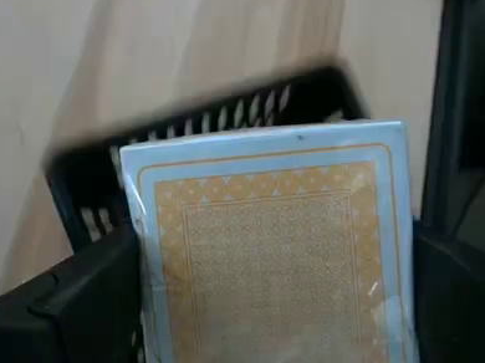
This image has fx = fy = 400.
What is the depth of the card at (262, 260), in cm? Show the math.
Physical size: about 6.0 cm
Edge pixels: (142, 269), (410, 250)
Size in pixels = sqrt((410 - 142)^2 + (269 - 250)^2) = 269 px
Distance = focal length * physical size / size in pixels = 400 * 6.0 / 269 = 8.9 cm
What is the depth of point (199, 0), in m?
0.216
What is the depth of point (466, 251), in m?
0.084
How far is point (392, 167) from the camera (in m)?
0.088
